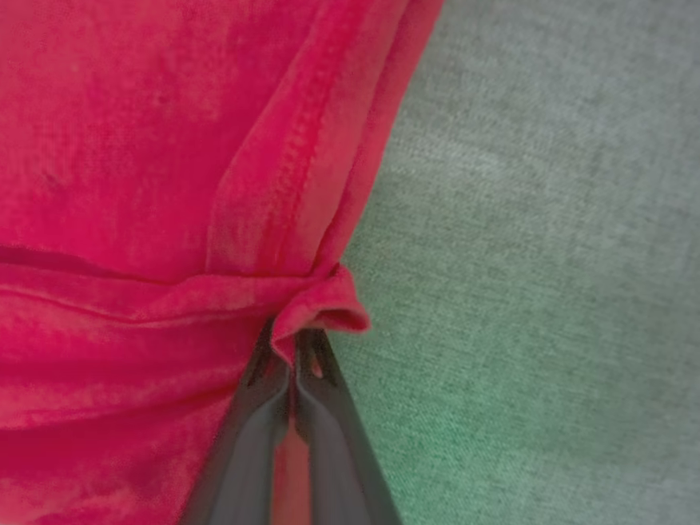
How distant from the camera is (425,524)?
0.349 ft

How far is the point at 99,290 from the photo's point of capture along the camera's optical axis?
0.268ft

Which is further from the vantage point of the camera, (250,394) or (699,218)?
(699,218)

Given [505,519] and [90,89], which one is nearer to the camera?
[90,89]

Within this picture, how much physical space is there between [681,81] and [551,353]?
70 mm

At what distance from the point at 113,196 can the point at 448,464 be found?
0.340 ft

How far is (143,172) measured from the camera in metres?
0.081

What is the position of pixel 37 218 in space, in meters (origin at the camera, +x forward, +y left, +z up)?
(0.080, 0.071, 0.010)

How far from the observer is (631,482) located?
0.365 ft

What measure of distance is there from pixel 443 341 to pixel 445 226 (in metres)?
0.027

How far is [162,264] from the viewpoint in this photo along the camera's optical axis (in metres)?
0.084

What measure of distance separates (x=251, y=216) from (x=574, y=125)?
0.250 feet

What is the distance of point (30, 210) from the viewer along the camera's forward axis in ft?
0.261

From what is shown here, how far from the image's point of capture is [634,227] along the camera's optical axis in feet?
0.333

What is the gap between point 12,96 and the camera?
0.075m

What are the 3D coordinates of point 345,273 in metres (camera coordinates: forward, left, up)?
(0.088, 0.001, -0.002)

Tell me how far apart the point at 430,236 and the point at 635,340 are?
0.187 ft

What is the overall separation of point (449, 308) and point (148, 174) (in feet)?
0.248

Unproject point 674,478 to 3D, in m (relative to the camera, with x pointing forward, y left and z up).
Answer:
(0.113, -0.084, -0.056)

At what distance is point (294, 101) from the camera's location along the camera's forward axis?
0.259 feet
